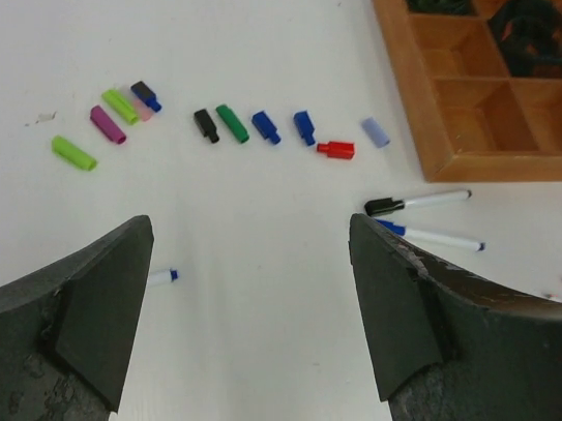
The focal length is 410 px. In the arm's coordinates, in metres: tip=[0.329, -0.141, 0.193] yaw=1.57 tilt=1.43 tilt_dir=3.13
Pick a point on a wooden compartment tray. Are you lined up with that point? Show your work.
Wooden compartment tray: pixel (484, 125)
Spot straight below the gripper: (224, 320)
Offset right in the image ≈ 0.261 m
Offset up in the image ≈ 0.193 m
Image right, in the arm's axes = (cos(yaw), sin(yaw)) = (cos(1.57), sin(1.57)) = (0.001, 1.000)
Image up, in the arm's axes = (-sin(yaw), cos(yaw)) = (-1.000, 0.001)
Move = offset right × image right + offset up × image up = 0.261 × (0.001, 1.000) + 0.193 × (-1.000, 0.001) = (-0.193, 0.261) m
New position = tip + move = (0.329, -0.141) + (-0.193, 0.261) = (0.136, 0.120) m
Distance to move = √((-0.193)² + 0.261²) = 0.325 m
Lined up (within 0.02 m)? 0.325 ≥ 0.02, so no
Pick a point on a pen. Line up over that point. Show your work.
Pen: pixel (379, 206)
Spot straight below the gripper: (224, 320)
Offset right in the image ≈ 0.128 m
Offset up in the image ≈ 0.092 m
Image right, in the arm's axes = (cos(yaw), sin(yaw)) = (cos(1.57), sin(1.57)) = (0.001, 1.000)
Image up, in the arm's axes = (-sin(yaw), cos(yaw)) = (-1.000, 0.001)
Move = offset right × image right + offset up × image up = 0.128 × (0.001, 1.000) + 0.092 × (-1.000, 0.001) = (-0.092, 0.128) m
New position = tip + move = (0.329, -0.141) + (-0.092, 0.128) = (0.237, -0.013) m
Distance to move = √((-0.092)² + 0.128²) = 0.158 m
Already lined up (within 0.02 m)? 0.158 ≥ 0.02, so no
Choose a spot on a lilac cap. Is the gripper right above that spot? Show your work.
Lilac cap: pixel (100, 118)
Spot straight below the gripper: (224, 320)
Offset right in the image ≈ -0.116 m
Offset up in the image ≈ 0.166 m
Image right, in the arm's axes = (cos(yaw), sin(yaw)) = (cos(1.57), sin(1.57)) = (0.001, 1.000)
Image up, in the arm's axes = (-sin(yaw), cos(yaw)) = (-1.000, 0.001)
Move = offset right × image right + offset up × image up = -0.116 × (0.001, 1.000) + 0.166 × (-1.000, 0.001) = (-0.166, -0.116) m
New position = tip + move = (0.329, -0.141) + (-0.166, -0.116) = (0.163, -0.257) m
Distance to move = √((-0.166)² + (-0.116)²) = 0.203 m
Lined up (within 0.02 m)? 0.203 ≥ 0.02, so no
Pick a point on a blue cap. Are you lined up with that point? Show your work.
Blue cap: pixel (301, 118)
Spot straight below the gripper: (224, 320)
Offset right in the image ≈ 0.065 m
Offset up in the image ≈ 0.179 m
Image right, in the arm's axes = (cos(yaw), sin(yaw)) = (cos(1.57), sin(1.57)) = (0.001, 1.000)
Image up, in the arm's axes = (-sin(yaw), cos(yaw)) = (-1.000, 0.001)
Move = offset right × image right + offset up × image up = 0.065 × (0.001, 1.000) + 0.179 × (-1.000, 0.001) = (-0.179, 0.065) m
New position = tip + move = (0.329, -0.141) + (-0.179, 0.065) = (0.150, -0.076) m
Distance to move = √((-0.179)² + 0.065²) = 0.190 m
Lined up (within 0.02 m)? 0.190 ≥ 0.02, so no
